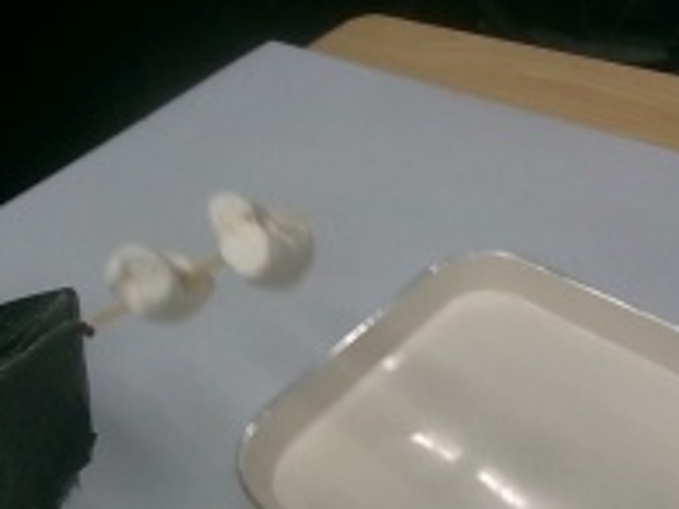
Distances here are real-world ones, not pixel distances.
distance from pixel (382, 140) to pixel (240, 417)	20.4 centimeters
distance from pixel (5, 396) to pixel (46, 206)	45.8 centimeters
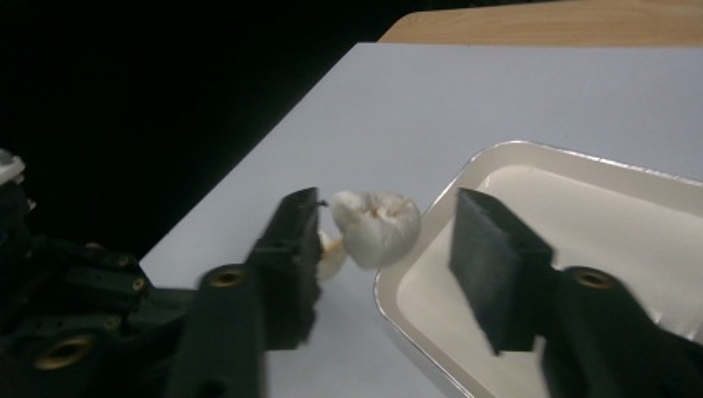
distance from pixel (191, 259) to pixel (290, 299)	37.0 centimeters
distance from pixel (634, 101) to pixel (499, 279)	23.9 centimeters
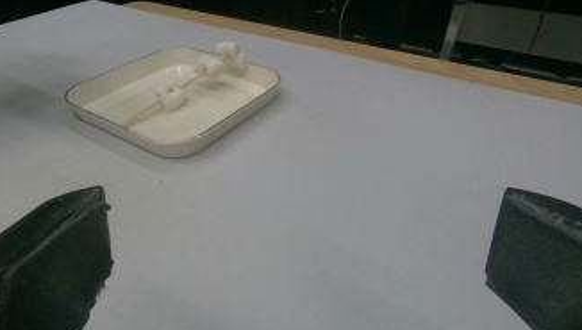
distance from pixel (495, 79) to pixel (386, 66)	11.4 centimeters
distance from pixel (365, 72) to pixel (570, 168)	20.0 centimeters
